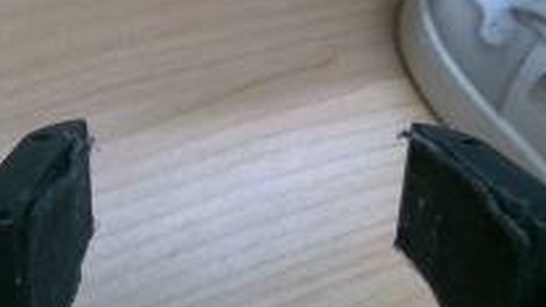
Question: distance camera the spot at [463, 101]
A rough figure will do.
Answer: 0.21 m

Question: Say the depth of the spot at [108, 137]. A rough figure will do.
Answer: 0.18 m

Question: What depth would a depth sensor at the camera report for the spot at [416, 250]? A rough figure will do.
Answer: 0.10 m

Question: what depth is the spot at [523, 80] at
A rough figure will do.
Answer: 0.20 m

